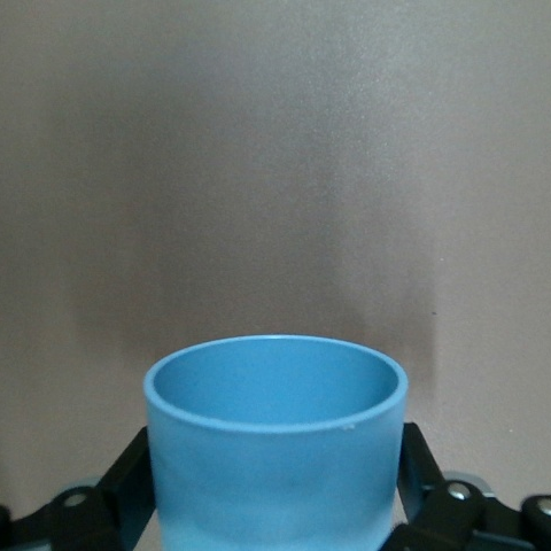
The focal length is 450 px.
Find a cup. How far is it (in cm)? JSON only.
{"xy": [276, 429], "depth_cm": 10.9}
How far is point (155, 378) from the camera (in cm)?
13.9
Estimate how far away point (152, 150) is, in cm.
19.4
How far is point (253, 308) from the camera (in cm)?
19.5
